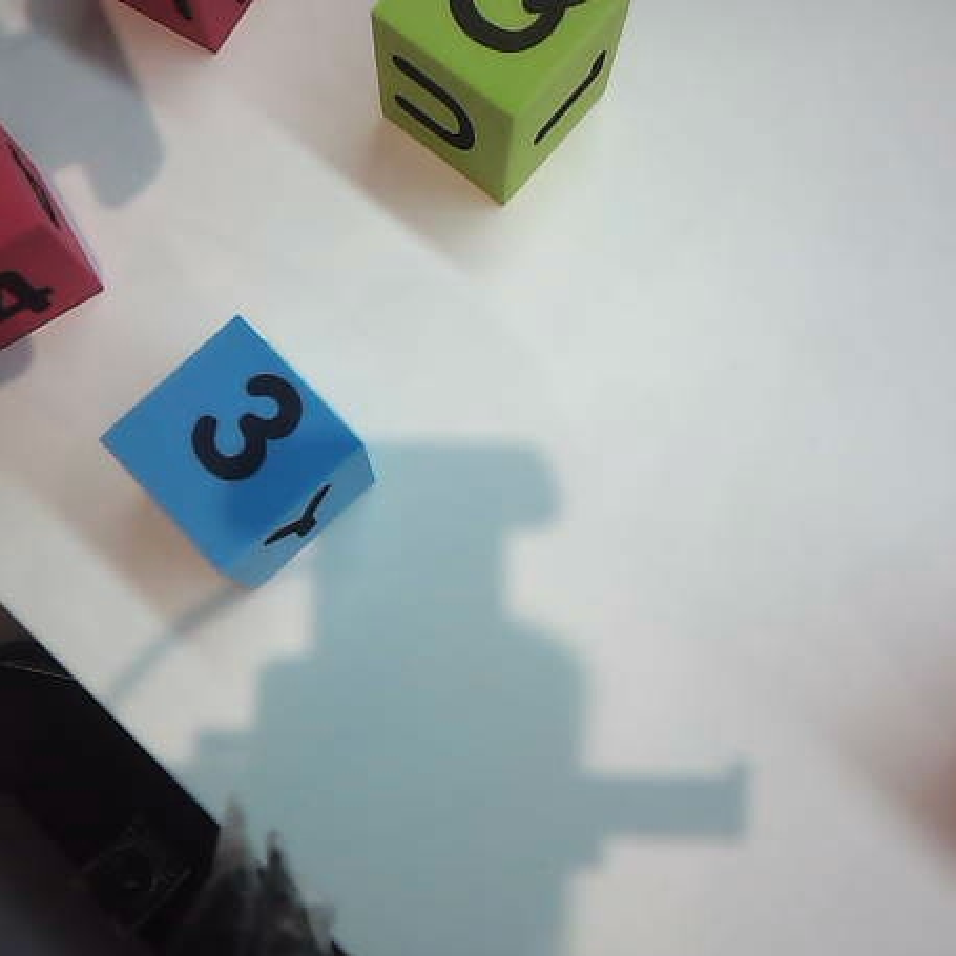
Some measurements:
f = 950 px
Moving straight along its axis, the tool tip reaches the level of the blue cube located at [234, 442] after 0.158 m.
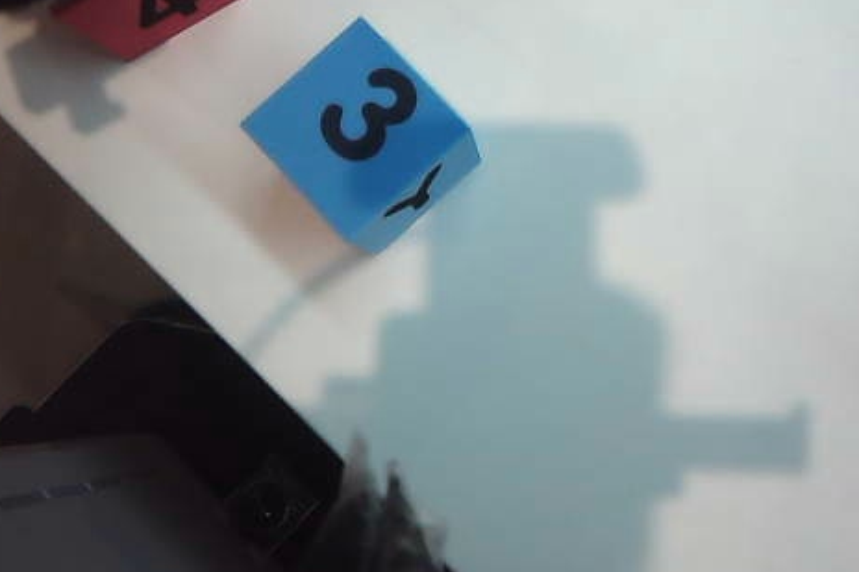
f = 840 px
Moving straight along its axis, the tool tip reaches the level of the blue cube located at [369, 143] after 0.155 m.
